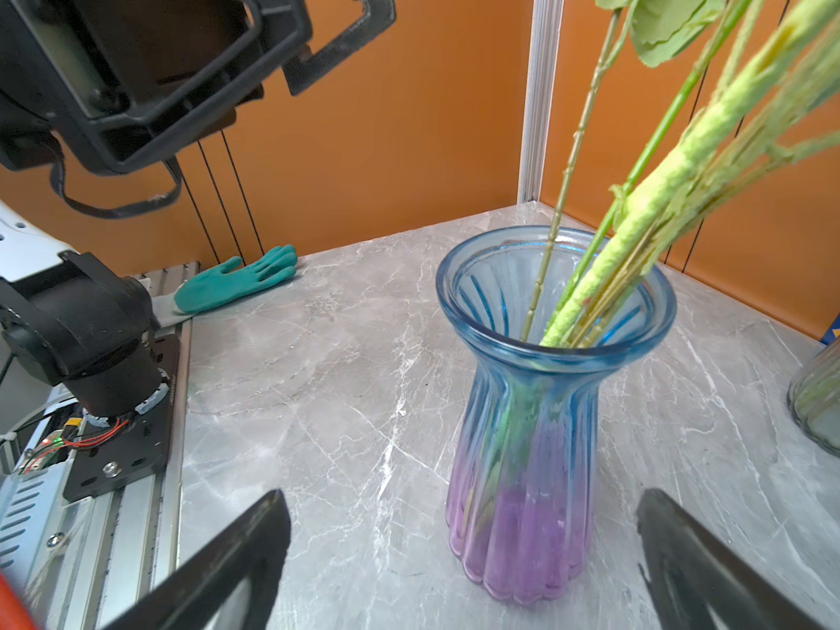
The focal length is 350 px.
Q1. Would the vase at column 525, row 466 remain out ahead of the end effector after it moves 0.04 metres forward? Format: JSON
A1. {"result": true}

Q2. right shift needed to reach the vase at column 525, row 466? Format: JSON
A2. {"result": true}

